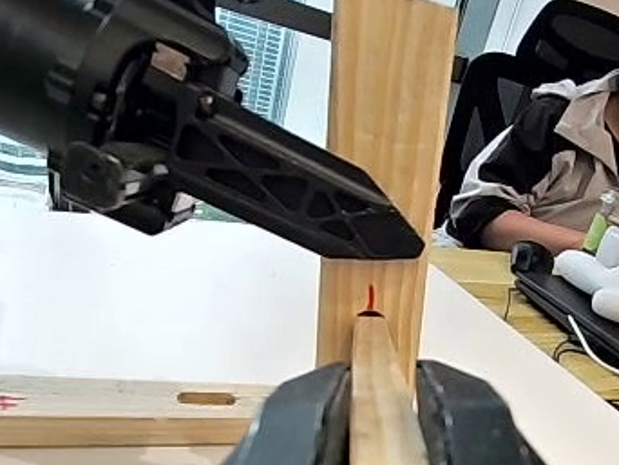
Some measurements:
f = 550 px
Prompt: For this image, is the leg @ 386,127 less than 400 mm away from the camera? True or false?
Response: True

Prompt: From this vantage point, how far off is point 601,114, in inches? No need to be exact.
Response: 41 in

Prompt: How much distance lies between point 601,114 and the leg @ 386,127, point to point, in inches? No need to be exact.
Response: 41 in

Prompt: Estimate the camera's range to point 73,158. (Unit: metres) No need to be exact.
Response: 0.16 m

